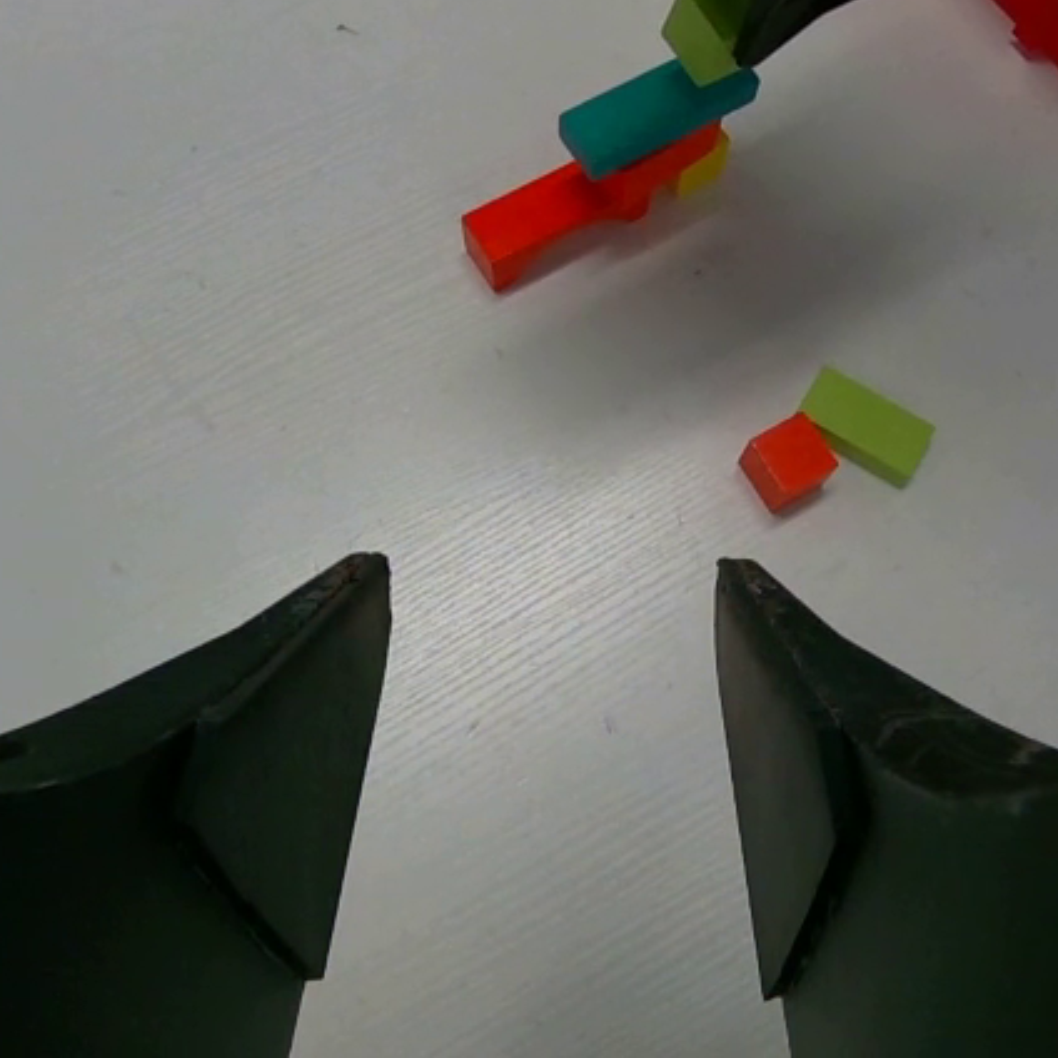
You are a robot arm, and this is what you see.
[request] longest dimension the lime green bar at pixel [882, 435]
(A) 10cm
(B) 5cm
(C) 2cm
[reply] (B) 5cm
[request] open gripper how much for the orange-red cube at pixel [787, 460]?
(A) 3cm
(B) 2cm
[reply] (A) 3cm
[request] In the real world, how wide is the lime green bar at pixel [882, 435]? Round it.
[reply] 3cm
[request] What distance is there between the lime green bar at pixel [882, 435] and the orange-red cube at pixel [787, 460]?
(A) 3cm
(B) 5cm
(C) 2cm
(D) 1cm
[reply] (B) 5cm
